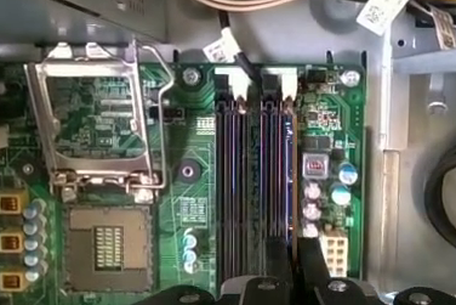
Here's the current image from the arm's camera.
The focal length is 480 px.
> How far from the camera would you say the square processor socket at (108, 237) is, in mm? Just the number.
224
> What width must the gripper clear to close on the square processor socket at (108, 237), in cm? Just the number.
4.0
